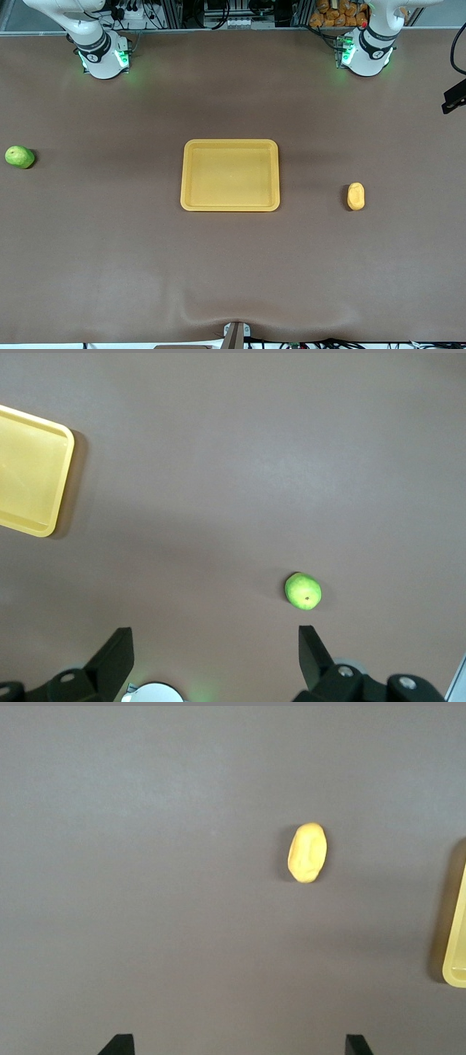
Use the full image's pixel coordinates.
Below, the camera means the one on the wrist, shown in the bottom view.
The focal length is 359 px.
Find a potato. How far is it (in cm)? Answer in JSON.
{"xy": [306, 852], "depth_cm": 54.4}
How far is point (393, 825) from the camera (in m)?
0.58
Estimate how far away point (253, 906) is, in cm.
61.5
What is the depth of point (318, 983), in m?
0.65
